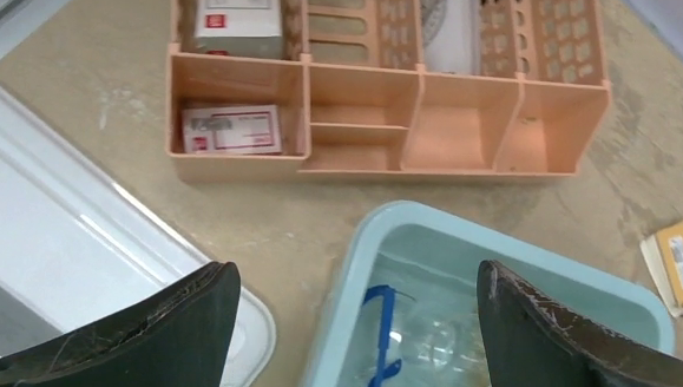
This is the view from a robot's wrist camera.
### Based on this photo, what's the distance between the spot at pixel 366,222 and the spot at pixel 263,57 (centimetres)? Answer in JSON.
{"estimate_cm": 14.2}

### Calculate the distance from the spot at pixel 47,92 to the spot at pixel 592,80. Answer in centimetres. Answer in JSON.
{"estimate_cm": 41.3}

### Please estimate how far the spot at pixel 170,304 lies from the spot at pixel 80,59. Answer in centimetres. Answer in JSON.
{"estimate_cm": 33.6}

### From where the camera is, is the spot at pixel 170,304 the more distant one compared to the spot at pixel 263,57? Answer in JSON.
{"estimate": false}

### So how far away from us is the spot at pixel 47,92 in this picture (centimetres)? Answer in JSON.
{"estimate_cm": 37.3}

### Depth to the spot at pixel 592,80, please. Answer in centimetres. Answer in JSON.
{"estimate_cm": 39.5}

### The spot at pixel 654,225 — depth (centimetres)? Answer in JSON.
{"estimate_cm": 48.3}

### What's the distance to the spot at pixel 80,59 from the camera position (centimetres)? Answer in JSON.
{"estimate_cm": 38.2}

